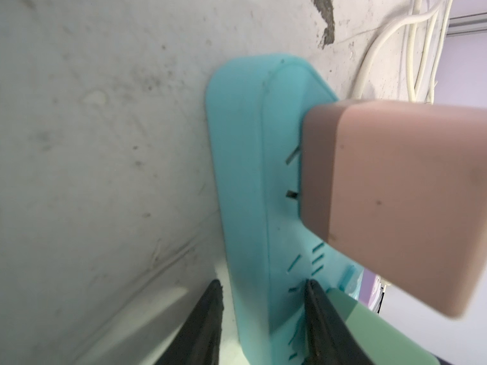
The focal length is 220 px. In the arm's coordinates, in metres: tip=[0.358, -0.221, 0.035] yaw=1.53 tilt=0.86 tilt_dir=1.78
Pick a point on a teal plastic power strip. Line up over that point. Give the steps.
Teal plastic power strip: pixel (279, 267)
Going straight down, the gripper lands at: (265, 294)
Offset right in the picture: about -0.005 m (measured in the arm's xy plane; from this camera angle, the point appears right of the landing spot)
Offset up in the picture: about 0.021 m
Picture right, in the arm's axes = (cos(yaw), sin(yaw)) = (cos(1.53), sin(1.53)) = (0.041, 0.999)
Picture up, in the arm's axes = (-sin(yaw), cos(yaw)) = (-0.999, 0.041)
Move = offset right * picture right + offset up * picture up = -0.005 * (0.041, 0.999) + 0.021 * (-0.999, 0.041) = (-0.021, -0.004) m
Target = tip + move = (0.358, -0.221) + (-0.021, -0.004) = (0.337, -0.225) m
Distance to move = sqrt((-0.021)^2 + (-0.004)^2) = 0.021 m
Lined up before moving (within 0.02 m)? 0.021 >= 0.02, so no
